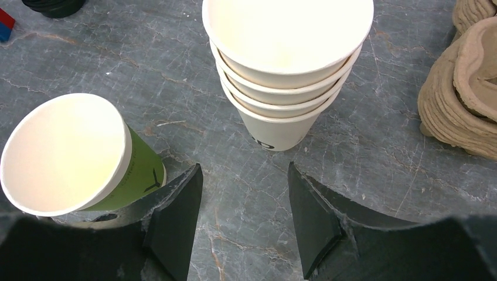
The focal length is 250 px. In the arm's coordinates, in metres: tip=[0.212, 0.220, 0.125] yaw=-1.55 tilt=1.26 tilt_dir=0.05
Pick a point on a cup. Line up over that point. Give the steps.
Cup: pixel (80, 165)
Spot straight below the gripper: (255, 199)
Error right in the picture ≈ -0.127 m
Error up in the picture ≈ 0.014 m
Picture right, in the arm's axes = (cos(yaw), sin(yaw)) = (cos(-1.55), sin(-1.55)) = (0.021, -1.000)
Picture up, in the arm's axes = (-sin(yaw), cos(yaw)) = (1.000, 0.021)
Move = error right × picture right + error up × picture up = -0.127 × (0.021, -1.000) + 0.014 × (1.000, 0.021) = (0.011, 0.127) m
Goal = tip + move = (0.212, 0.220) + (0.011, 0.127) = (0.223, 0.347) m
Distance to move = √(0.011² + 0.127²) = 0.127 m
Lined up before moving (within 0.02 m)? 0.127 ≥ 0.02, so no
